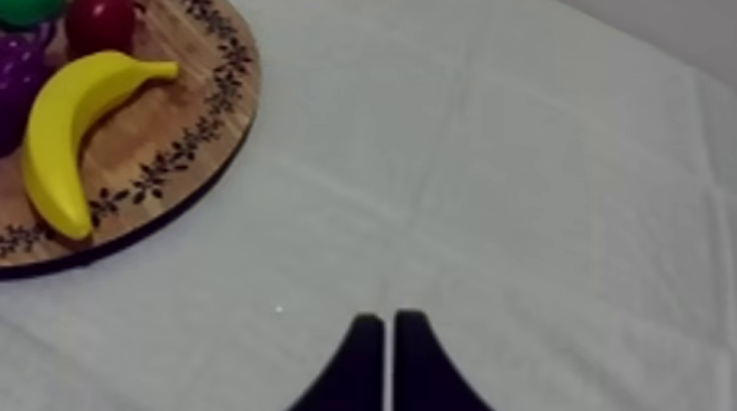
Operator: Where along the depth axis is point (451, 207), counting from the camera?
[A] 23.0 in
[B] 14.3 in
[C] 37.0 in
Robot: [B] 14.3 in
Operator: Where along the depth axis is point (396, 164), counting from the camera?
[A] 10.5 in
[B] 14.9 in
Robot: [B] 14.9 in
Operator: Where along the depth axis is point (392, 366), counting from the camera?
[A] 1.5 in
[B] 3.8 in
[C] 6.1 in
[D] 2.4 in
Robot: [B] 3.8 in
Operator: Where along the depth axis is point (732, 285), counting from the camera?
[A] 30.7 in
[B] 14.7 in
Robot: [B] 14.7 in
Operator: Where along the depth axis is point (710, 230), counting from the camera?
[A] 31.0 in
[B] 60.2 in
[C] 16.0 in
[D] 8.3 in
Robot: [C] 16.0 in
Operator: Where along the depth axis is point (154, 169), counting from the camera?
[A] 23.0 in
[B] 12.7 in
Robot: [B] 12.7 in
